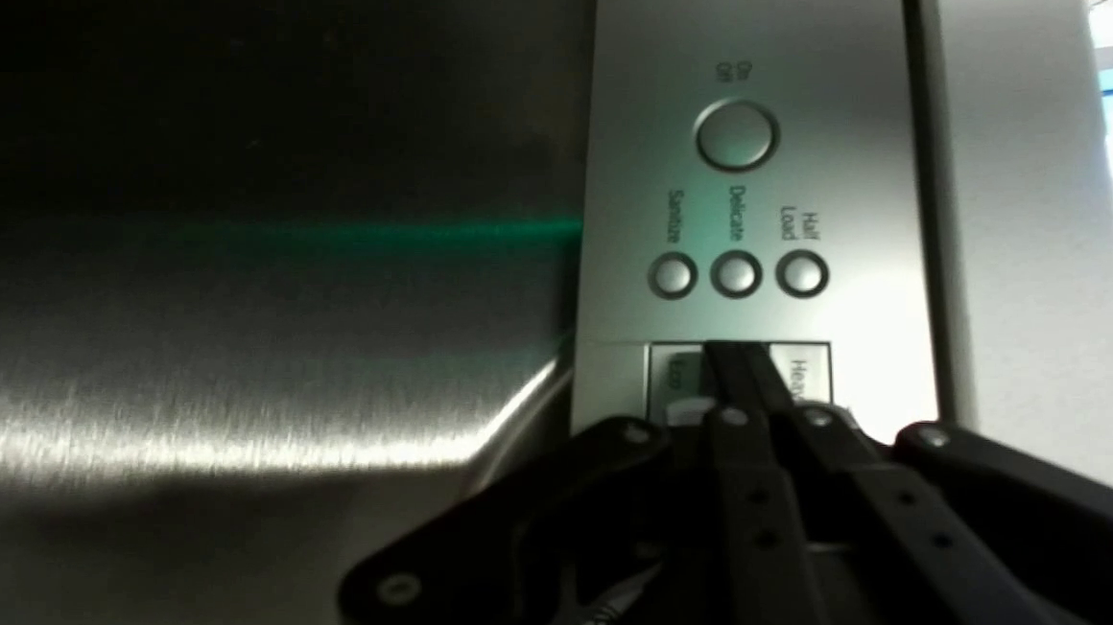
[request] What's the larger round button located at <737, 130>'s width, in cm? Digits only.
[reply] 2.1
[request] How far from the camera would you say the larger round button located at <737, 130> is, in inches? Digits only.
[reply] 7.8
